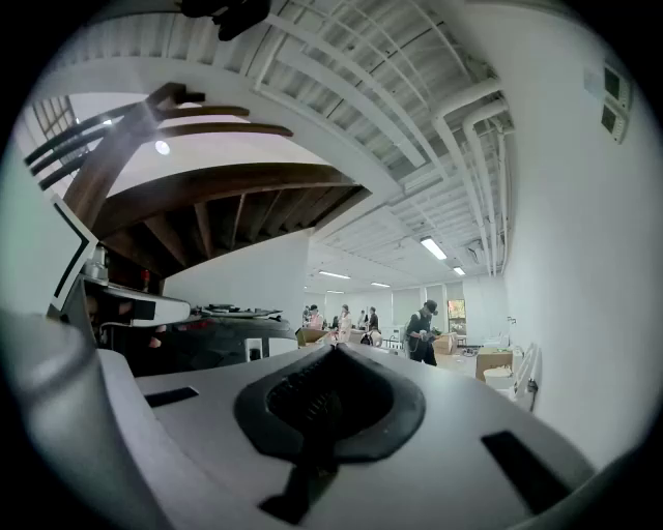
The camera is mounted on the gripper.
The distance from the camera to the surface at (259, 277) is 81.3 inches.
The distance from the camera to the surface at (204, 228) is 41.7 inches.
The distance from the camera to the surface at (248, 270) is 77.3 inches.
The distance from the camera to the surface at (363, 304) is 233.5 inches.
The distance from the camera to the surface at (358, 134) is 47.5 inches.
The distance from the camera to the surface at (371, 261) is 181.4 inches.
